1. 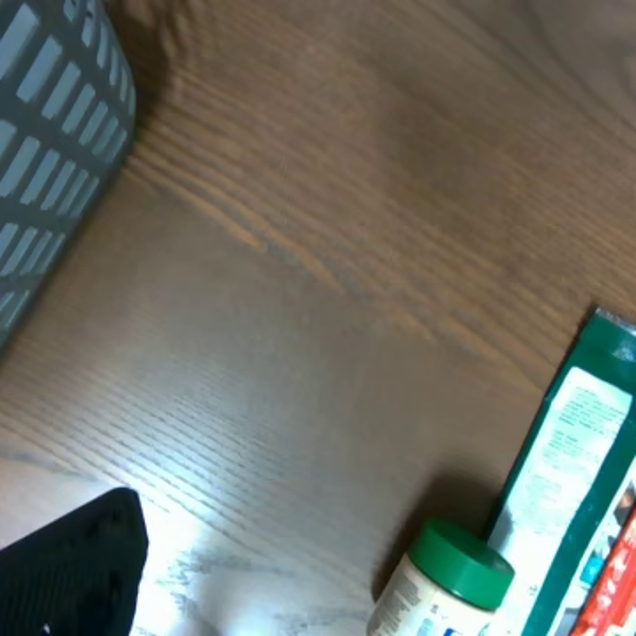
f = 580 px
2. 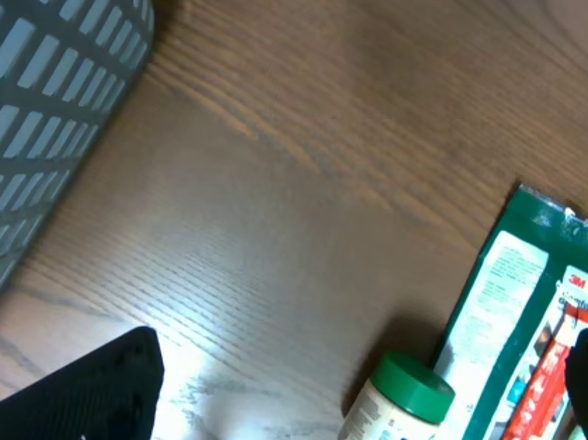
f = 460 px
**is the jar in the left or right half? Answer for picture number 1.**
right

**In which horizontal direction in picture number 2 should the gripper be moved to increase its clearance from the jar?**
left

